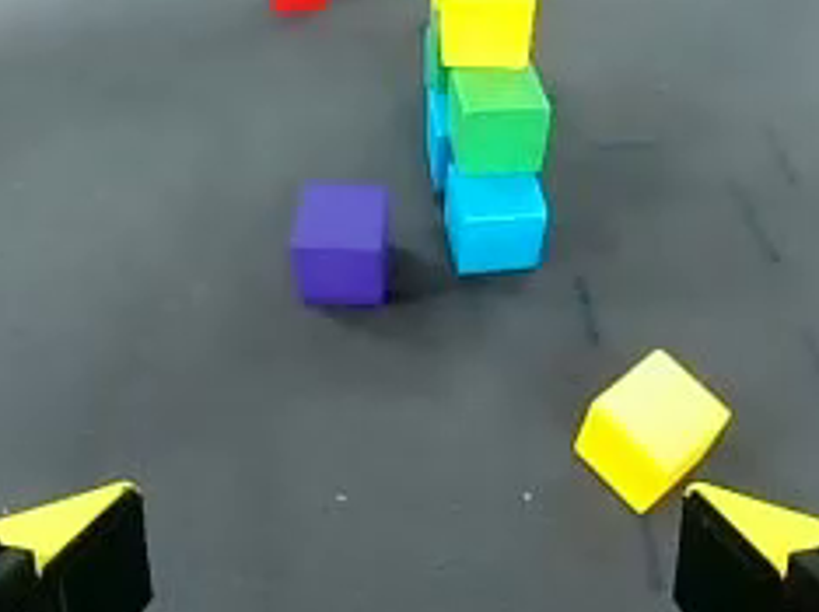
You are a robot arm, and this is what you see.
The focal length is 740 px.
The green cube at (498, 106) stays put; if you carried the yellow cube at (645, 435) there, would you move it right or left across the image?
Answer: left
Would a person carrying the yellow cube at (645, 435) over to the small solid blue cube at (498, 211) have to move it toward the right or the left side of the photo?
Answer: left
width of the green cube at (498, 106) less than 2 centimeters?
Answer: no
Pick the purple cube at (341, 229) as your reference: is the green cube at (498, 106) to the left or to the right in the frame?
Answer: right
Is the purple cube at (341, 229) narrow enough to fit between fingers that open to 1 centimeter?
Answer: no
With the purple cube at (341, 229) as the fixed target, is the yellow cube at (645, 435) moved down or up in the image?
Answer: up
